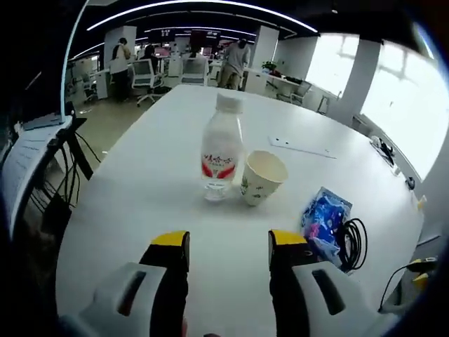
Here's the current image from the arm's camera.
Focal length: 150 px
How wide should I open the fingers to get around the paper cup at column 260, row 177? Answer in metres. Something like 0.062 m.
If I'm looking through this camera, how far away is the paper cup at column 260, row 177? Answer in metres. Looks like 0.204 m.
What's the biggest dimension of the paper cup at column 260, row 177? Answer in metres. Roughly 0.088 m.
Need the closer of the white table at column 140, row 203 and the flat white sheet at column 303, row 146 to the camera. The nearer one is the white table.
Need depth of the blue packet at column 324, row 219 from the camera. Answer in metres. 0.227 m from the camera.
